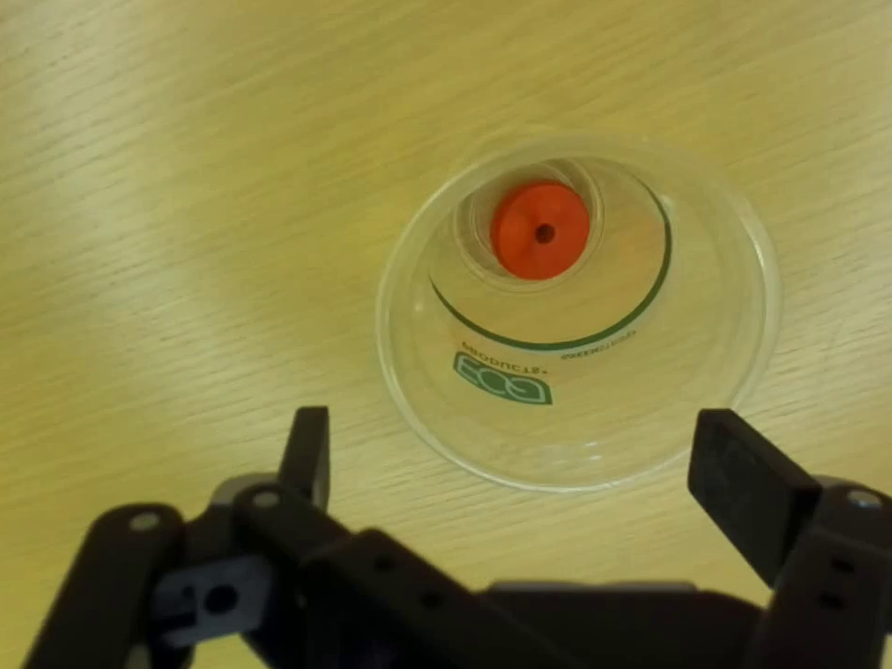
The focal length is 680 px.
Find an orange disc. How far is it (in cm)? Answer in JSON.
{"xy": [541, 216], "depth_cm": 24.0}
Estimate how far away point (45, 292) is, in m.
0.29
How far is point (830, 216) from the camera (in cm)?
25.3
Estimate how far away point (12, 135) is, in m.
0.26
